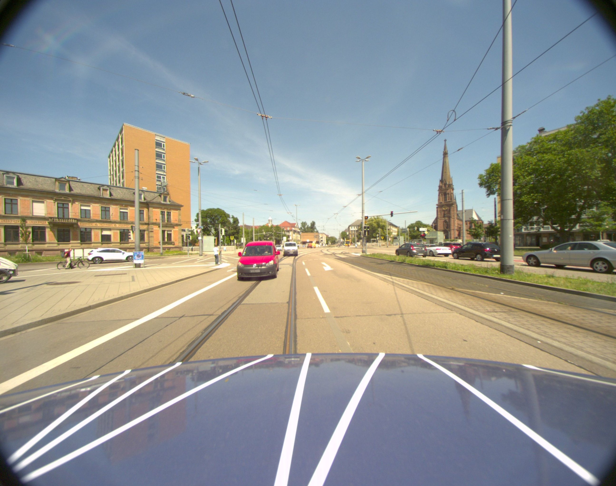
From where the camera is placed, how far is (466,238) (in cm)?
3629

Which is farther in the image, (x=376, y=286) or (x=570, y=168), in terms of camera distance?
(x=570, y=168)

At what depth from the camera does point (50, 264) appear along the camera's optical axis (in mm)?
23943

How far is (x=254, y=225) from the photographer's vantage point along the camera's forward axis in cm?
7229

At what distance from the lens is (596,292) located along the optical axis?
605 cm

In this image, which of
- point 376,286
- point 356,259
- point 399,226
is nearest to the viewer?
point 376,286

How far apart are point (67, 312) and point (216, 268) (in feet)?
35.3

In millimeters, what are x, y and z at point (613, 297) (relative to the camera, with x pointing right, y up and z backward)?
(7633, -1300, -5435)

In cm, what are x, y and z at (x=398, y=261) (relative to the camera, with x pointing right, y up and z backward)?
(683, -121, -1657)

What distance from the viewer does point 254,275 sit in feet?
30.2

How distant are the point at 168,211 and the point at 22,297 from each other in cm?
4722

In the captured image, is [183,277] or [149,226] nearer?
[183,277]

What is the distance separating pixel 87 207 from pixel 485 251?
58.4 metres

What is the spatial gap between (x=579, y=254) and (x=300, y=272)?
14.1 m

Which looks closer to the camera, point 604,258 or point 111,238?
point 604,258

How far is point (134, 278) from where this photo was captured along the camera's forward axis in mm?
11282

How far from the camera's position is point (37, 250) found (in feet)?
114

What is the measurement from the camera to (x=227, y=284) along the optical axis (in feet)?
31.4

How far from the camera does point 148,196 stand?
47025mm

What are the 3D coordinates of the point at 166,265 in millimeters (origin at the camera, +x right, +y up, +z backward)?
(-13475, -1885, -20409)

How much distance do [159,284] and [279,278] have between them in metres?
5.22

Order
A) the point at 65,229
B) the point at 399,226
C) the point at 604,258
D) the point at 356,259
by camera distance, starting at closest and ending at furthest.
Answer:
the point at 604,258
the point at 356,259
the point at 65,229
the point at 399,226

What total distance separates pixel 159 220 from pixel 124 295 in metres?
47.3
